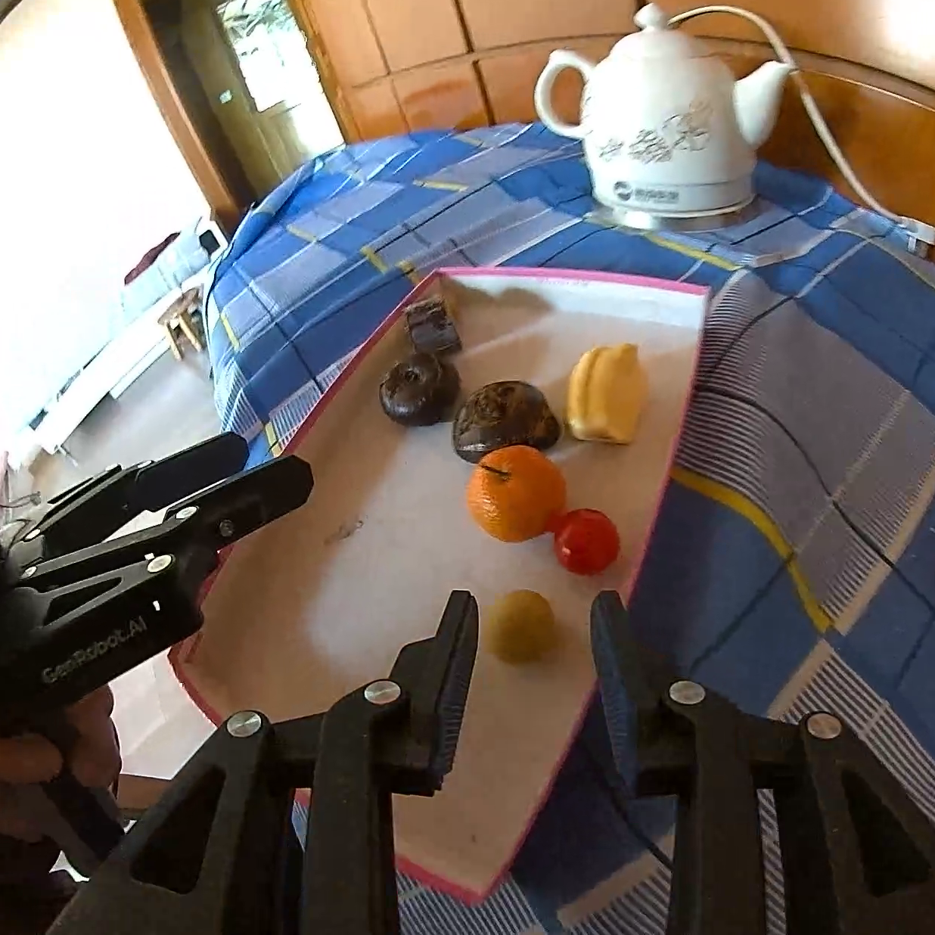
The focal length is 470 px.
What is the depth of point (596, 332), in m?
0.267
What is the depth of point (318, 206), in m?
0.615
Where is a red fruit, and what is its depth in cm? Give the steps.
Position in the image: (585, 542)
Opposite edges: (585, 508), (588, 575)
Apparent span = √((588 - 585)² + (575 - 508)²) = 67 px
True span ≈ 2.5 cm
Distance from the camera = focal length · true span / apparent span = 470 · 2.5 / 67 = 17.5 cm
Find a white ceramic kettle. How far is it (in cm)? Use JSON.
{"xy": [668, 114], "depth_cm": 25.2}
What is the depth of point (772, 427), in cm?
18.9
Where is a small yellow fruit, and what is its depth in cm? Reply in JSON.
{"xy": [520, 624], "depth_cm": 15.8}
